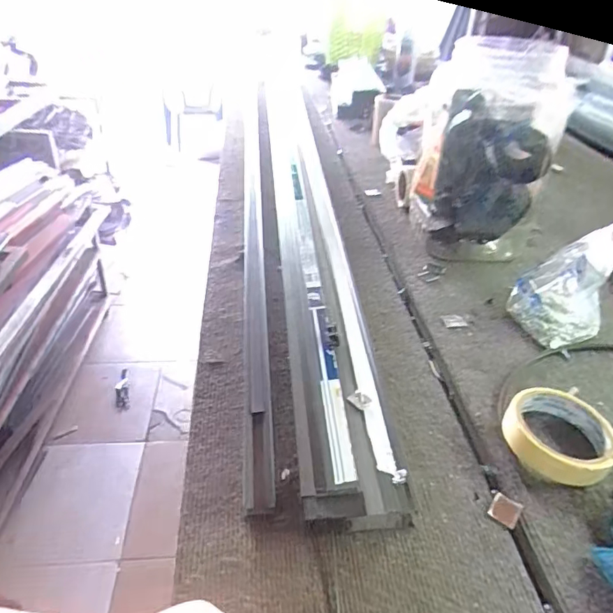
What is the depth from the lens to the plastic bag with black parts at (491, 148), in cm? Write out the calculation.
Edge pixels: (511, 37), (470, 261)
True span parallel to the image plane ≈ 32.2 cm
Span in the image = sqrt((511 - 470)^2 + (261 - 37)^2) = 228 px
Focal length ≈ 510 px
Depth = focal length * true span / span in the image = 510 * 32.2 / 228 = 72.0 cm
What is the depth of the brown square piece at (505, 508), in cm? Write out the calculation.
Edge pixels: (490, 503), (519, 519)
True span parallel to the image plane ≈ 2.6 cm
Span in the image = sqrt((519 - 490)^2 + (519 - 503)^2) = 33 px
Depth = focal length * true span / span in the image = 510 * 2.6 / 33 = 40.2 cm
